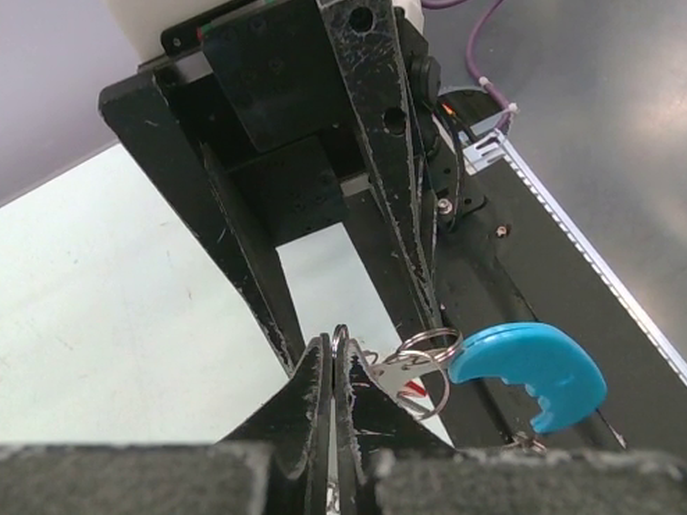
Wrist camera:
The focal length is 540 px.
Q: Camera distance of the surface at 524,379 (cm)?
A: about 18.3 cm
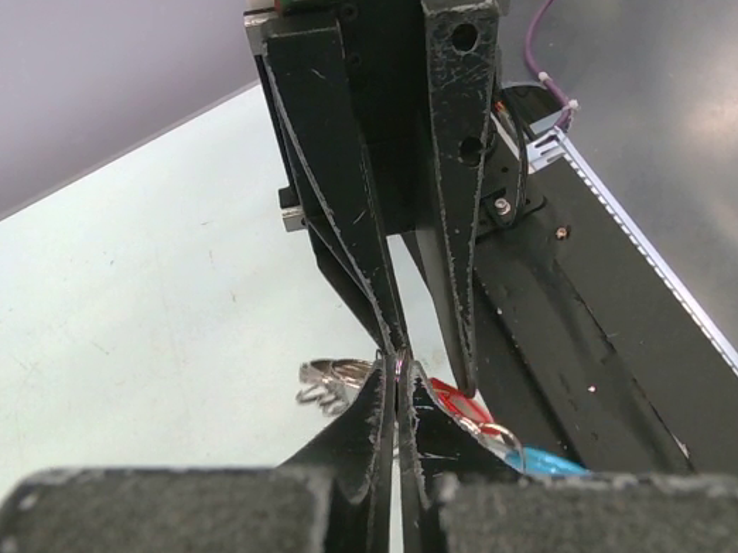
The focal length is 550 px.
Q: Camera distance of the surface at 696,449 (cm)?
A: about 33.2 cm
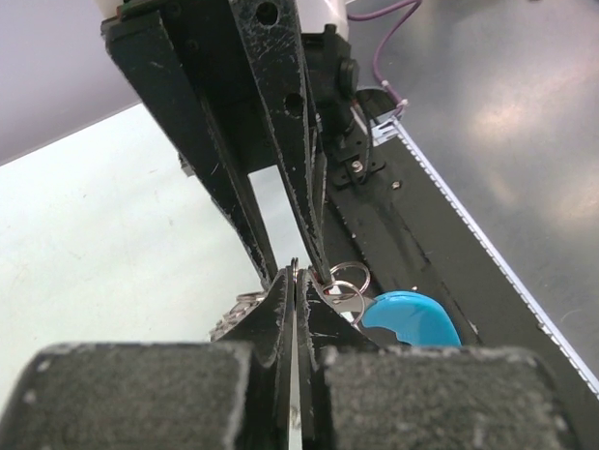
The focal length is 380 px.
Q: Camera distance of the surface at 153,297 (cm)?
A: about 46.1 cm
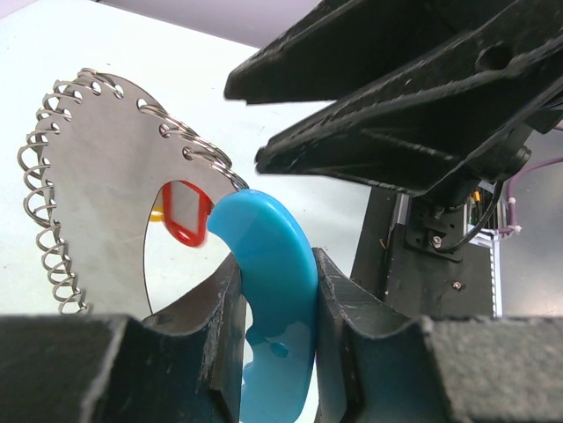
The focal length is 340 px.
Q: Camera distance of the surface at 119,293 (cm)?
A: about 15.9 cm
